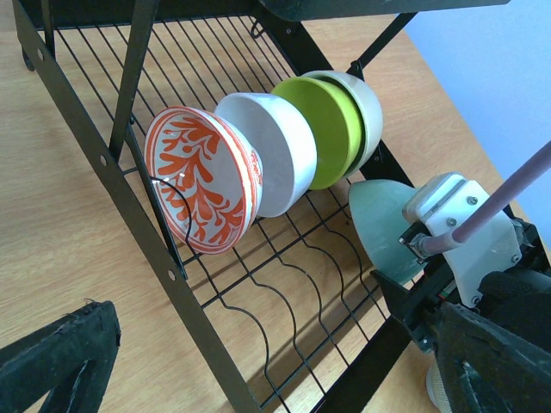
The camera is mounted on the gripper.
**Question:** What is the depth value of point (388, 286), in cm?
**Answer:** 28.6 cm or so.

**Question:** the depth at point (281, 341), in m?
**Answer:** I'd say 0.312 m.

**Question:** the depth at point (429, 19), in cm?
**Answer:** 70.9 cm, roughly.

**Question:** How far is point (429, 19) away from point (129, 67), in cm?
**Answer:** 75.1 cm or so.

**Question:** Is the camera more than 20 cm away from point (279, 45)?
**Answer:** yes

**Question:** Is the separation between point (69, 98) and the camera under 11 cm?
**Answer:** no

